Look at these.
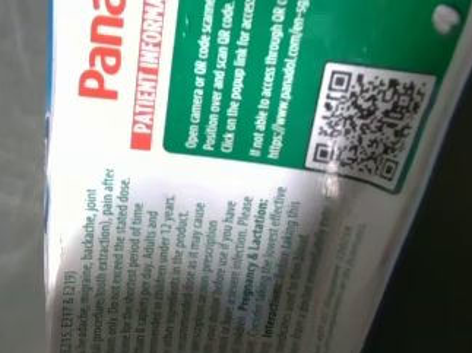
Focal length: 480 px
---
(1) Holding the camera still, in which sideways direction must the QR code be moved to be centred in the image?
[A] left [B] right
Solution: A
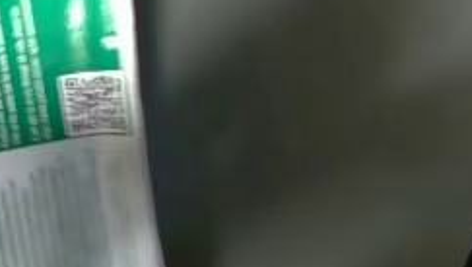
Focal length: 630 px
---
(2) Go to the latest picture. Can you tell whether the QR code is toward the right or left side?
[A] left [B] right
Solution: A
